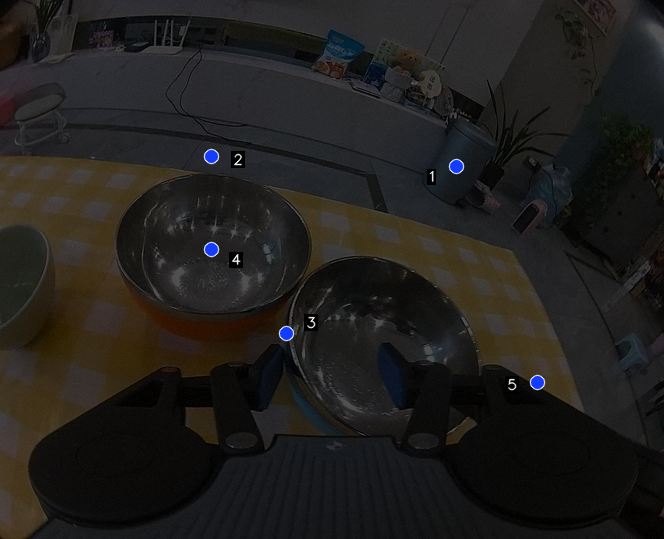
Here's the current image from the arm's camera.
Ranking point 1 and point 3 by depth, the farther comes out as point 1.
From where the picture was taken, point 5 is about 0.283 m away.
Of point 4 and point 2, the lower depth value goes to point 4.
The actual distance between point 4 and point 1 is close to 1.377 m.
